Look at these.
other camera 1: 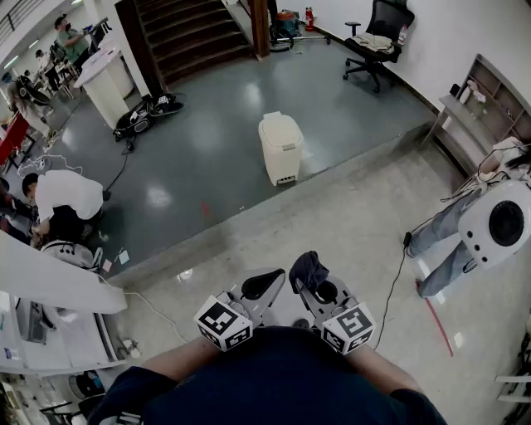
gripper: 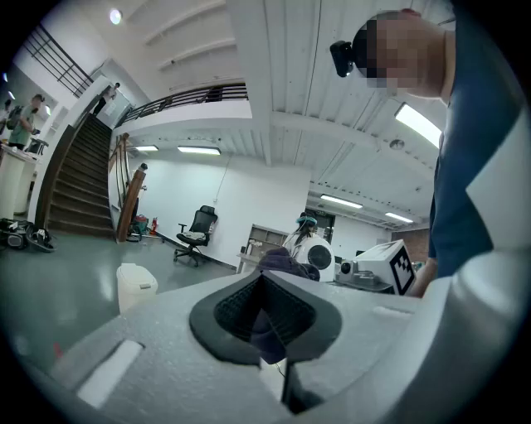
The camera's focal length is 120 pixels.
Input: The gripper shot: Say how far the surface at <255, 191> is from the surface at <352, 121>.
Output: roughly 2.16 meters
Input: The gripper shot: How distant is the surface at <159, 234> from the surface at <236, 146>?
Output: roughly 2.95 meters
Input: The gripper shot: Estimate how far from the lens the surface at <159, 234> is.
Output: roughly 2.66 meters
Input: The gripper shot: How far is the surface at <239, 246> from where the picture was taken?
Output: roughly 2.48 meters
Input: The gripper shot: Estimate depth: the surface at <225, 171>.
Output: roughly 2.85 meters
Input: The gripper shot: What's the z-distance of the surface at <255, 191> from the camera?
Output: roughly 2.68 meters
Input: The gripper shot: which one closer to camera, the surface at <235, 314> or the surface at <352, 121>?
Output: the surface at <235, 314>
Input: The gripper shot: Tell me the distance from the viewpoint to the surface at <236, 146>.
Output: roughly 2.63 meters
